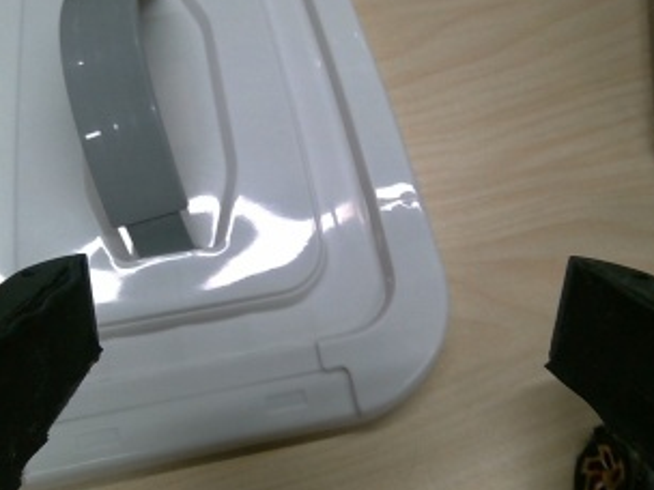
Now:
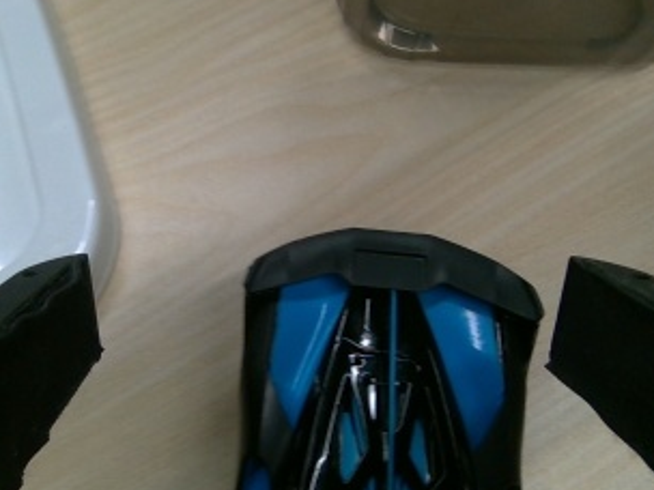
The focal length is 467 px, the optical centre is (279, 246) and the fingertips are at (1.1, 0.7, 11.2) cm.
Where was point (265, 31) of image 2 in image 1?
[575, 140]
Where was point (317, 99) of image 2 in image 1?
[629, 220]
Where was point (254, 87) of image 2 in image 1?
[567, 194]
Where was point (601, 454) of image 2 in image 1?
out of view
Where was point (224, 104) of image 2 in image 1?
[539, 205]
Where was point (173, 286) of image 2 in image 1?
[494, 378]
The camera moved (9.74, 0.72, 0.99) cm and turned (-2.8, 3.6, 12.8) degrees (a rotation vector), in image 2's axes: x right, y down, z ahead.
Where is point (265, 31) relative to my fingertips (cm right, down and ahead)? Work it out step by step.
Match in image 1: (575, 140)
Lens distortion: small
Corrected for the turn = (575, 140) rotated by (2.8, -3.6, -12.8) degrees = (508, 61)
Disparity in x = 508 - 265 = 243 px
Pixels from centre = 508 - 279 = 229 px
Depth = (focal length × move right - pixels from centre × move ahead) / disparity = (467 × 9.74 - 229 × 0.99) / 243 = (4548.58 - 226.71) / 243 = 4321.87 / 243 = 17.8 cm
Right of the camera = (x - centre x) × depth / focal length = (265 - 279) × 17.8 / 467 = -0.5 cm
Down from the camera = (y - centre y) × depth / focal length = (31 - 246) × 17.8 / 467 = -8.2 cm
From the fingertips = (right, down, depth) - fingertips = (-0.5, -8.2, 17.8) - (1.1, 0.7, 11.2) = (-1.6, -8.9, 6.6) cm
Between the fingers? no
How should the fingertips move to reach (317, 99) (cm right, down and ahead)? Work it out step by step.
Match in image 1: (629, 220)
Lens distortion: small
Corrected for the turn = (629, 220) rotated by (2.8, -3.6, -12.8) degrees = (572, 128)
Disparity in x = 572 - 317 = 255 px
Pixels from centre = 572 - 279 = 293 px
Depth = (focal length × move right - pixels from centre × move ahead) / disparity = (467 × 9.74 - 293 × 0.99) / 255 = (4548.58 - 290.07) / 255 = 4258.51 / 255 = 16.7 cm
Right of the camera = (x - centre x) × depth / focal length = (317 - 279) × 16.7 / 467 = 1.4 cm
Down from the camera = (y - centre y) × depth / focal length = (99 - 246) × 16.7 / 467 = -5.3 cm
From the fingertips = (right, down, depth) - fingertips = (1.4, -5.3, 16.7) - (1.1, 0.7, 11.2) = (0.3, -6.0, 5.5) cm
Between the fingers? no
